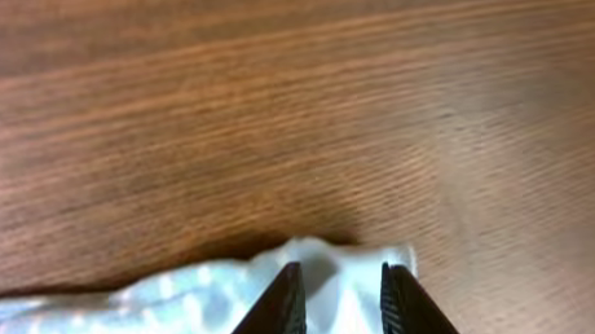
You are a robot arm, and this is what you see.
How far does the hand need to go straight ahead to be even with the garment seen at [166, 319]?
0.011 metres
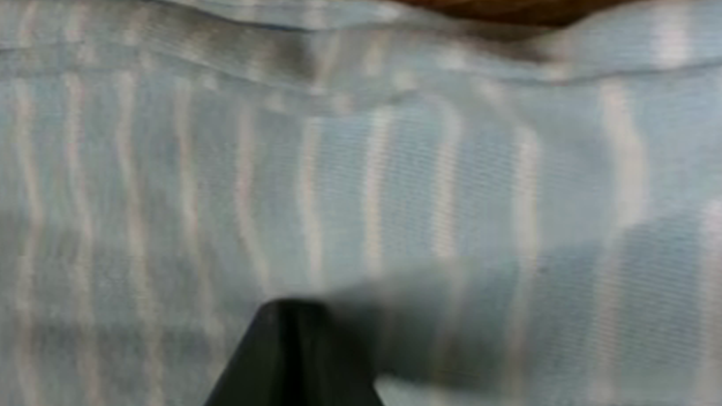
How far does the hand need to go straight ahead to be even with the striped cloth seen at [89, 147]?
0.019 metres
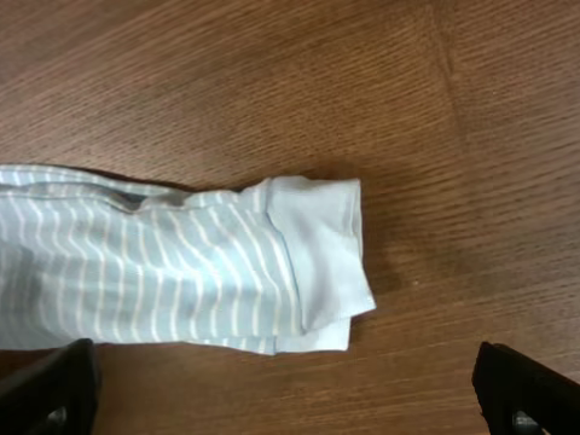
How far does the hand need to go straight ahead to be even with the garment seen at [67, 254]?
0.113 metres
